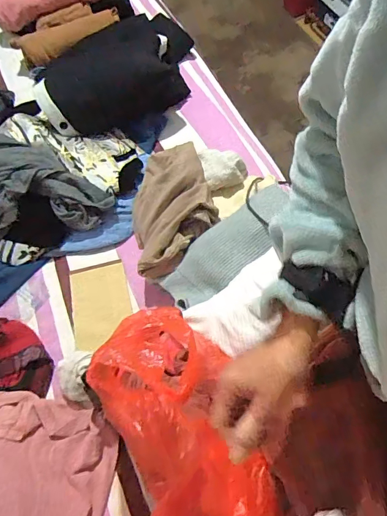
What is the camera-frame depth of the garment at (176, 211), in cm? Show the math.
Opposite edges: (172, 147), (172, 272)
Actual span across the line of sight ≈ 23.4 cm
Apparent span = 272 - 147 = 125 px
Focal length ≈ 390 px
Distance = focal length · actual span / apparent span = 390 · 23.4 / 125 = 73.0 cm
